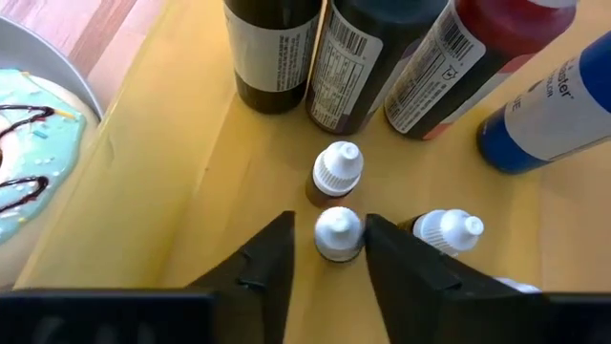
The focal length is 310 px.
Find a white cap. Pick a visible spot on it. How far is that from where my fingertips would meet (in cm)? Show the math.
Where the fingertips would meet: pixel (336, 228), depth ≈ 11.0 cm
White cap: pixel (338, 165), depth ≈ 10.5 cm
Ahead = object depth − fingertip depth = 10.5 − 11.0 = -0.5 cm
Right of the fingertips ≈ 0.0 cm
Down from the fingertips ≈ -2.2 cm
Straight-line distance = √(ahead² + right² + down²) = √((-0.5)² + 0.0² + (-2.2)²) = 2.3 cm
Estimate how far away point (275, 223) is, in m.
0.094
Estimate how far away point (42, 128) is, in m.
0.108
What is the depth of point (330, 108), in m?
0.134
